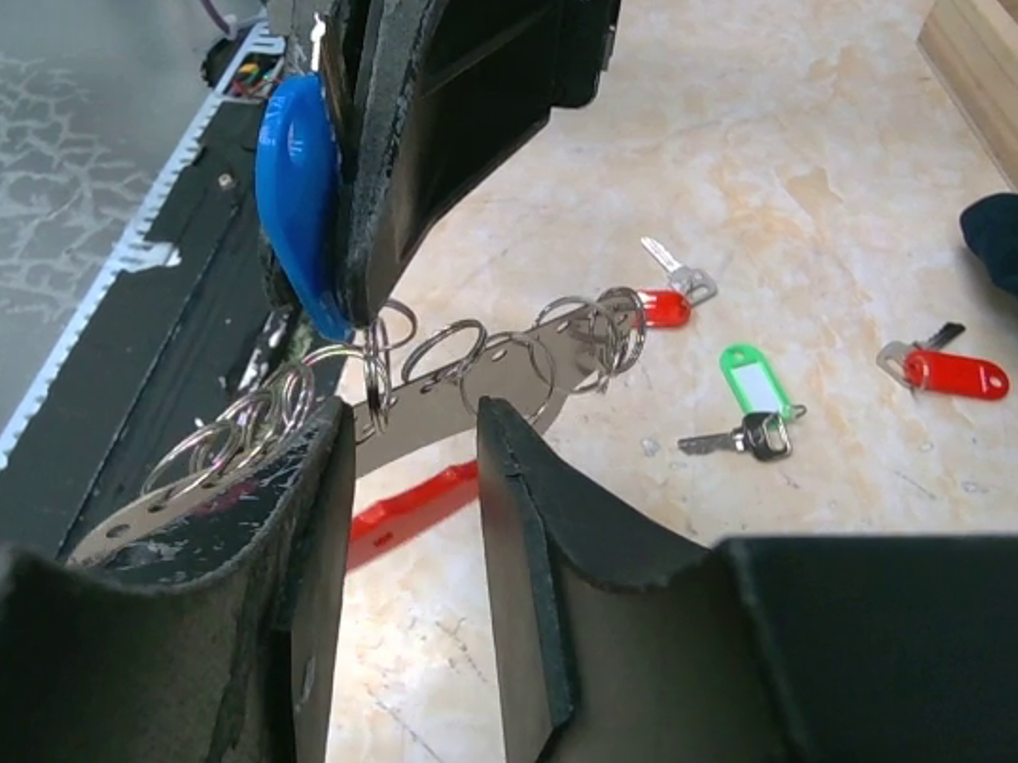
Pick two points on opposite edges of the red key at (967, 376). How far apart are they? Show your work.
Real size: about 4.9 cm
Endpoints: (906, 366), (1008, 384)
Apparent size = sqrt((1008 - 906)^2 + (384 - 366)^2) = 104 px
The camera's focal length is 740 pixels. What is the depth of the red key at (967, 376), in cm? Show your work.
Depth = focal length * real size / apparent size = 740 * 4.9 / 104 = 34.9 cm
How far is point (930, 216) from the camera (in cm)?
42.6
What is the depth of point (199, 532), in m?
0.082
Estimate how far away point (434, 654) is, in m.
0.320
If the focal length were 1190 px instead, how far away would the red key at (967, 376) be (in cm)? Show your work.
Depth = focal length * real size / apparent size = 1190 * 4.9 / 104 = 56.1 cm
